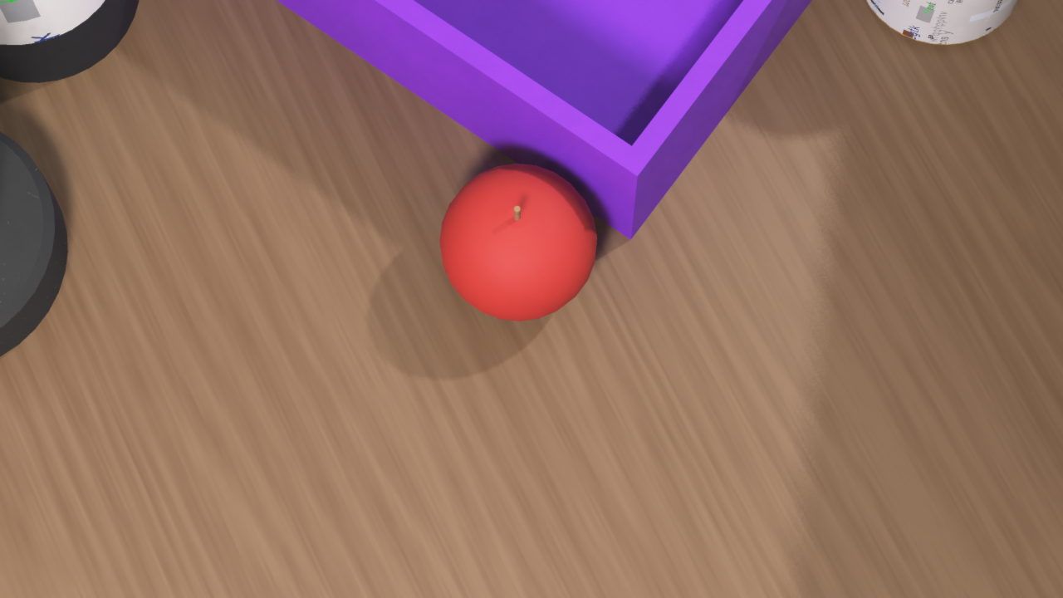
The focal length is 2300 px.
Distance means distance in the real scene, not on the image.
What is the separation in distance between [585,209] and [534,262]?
0.036 metres

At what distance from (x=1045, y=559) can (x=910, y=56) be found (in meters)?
0.227

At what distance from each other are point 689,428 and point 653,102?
0.145 m

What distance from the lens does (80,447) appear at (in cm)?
95.3

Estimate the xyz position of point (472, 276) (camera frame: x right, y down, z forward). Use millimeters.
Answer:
(-24, -9, 926)

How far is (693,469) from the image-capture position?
0.949 m

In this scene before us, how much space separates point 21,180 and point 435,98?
0.177 meters

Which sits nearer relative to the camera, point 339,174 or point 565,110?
point 565,110

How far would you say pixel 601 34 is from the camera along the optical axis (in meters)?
1.006

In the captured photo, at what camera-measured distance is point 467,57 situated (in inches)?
36.41

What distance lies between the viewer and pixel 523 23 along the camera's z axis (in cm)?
100.8

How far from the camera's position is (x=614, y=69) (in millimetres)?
1001

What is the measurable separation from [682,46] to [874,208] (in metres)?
0.110

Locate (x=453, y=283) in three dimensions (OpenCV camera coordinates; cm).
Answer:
(-3.2, -0.6, 94.3)

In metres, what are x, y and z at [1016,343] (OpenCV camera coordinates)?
(0.203, 0.019, 0.964)

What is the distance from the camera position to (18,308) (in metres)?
0.939

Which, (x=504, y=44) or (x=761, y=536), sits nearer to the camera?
(x=761, y=536)

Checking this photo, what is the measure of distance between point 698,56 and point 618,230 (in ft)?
0.287

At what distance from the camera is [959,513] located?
0.942m

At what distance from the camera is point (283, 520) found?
94.3 centimetres

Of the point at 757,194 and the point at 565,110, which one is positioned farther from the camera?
the point at 757,194
